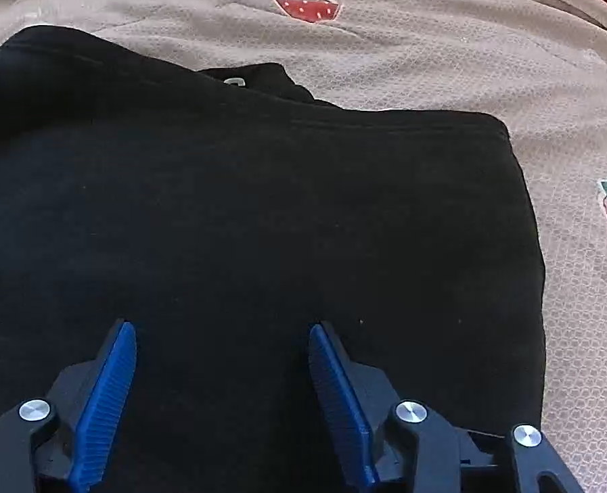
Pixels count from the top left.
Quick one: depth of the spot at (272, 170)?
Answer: Along the camera's viewing axis, the spot at (272, 170) is 16.3 cm out.
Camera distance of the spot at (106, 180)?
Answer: The z-distance from the camera to the spot at (106, 180) is 15.6 cm.
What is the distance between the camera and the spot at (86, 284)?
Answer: The z-distance from the camera to the spot at (86, 284) is 13.2 cm.
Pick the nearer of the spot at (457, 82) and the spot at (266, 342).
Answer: Of the spot at (457, 82) and the spot at (266, 342), the lower depth value goes to the spot at (266, 342).
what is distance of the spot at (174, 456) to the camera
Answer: The spot at (174, 456) has a depth from the camera of 10.7 cm.
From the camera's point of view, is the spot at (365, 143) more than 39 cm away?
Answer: no
